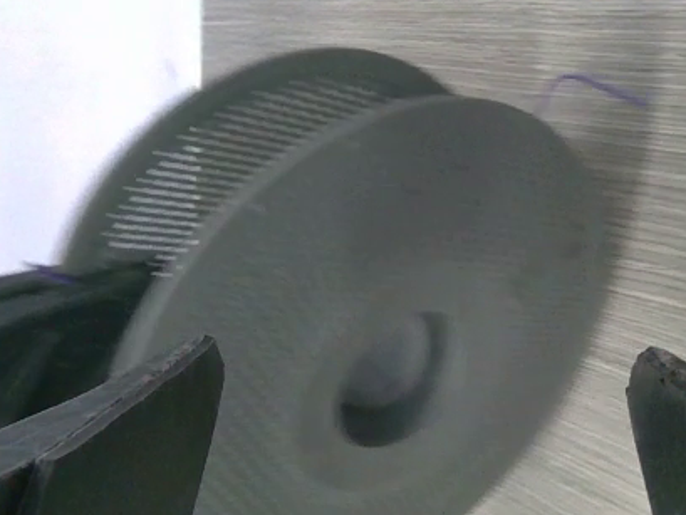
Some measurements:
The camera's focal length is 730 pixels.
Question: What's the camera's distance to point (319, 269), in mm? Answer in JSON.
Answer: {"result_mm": 202}

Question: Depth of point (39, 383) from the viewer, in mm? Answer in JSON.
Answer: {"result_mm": 233}

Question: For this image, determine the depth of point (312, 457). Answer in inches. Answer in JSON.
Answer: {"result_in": 9.2}

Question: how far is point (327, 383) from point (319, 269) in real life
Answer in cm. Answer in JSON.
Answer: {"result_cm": 4.1}

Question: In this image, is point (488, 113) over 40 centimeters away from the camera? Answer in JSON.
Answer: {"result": false}

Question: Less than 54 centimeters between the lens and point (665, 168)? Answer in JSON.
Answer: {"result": true}

